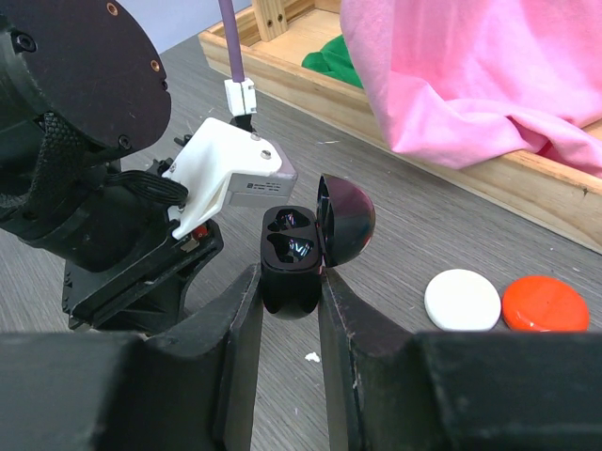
| camera depth of the spot at (216,178) | 19.1 cm. |
| estimated depth of the spot at (80,214) | 17.7 cm. |
| viewer distance to the spot at (419,188) | 34.5 cm. |
| true distance the spot at (514,112) to the spot at (584,191) | 7.7 cm. |
| distance from the spot at (216,178) to the spot at (450,217) | 21.7 cm. |
